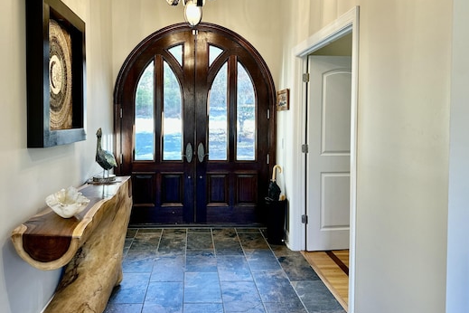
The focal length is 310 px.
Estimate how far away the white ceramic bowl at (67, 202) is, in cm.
185.3
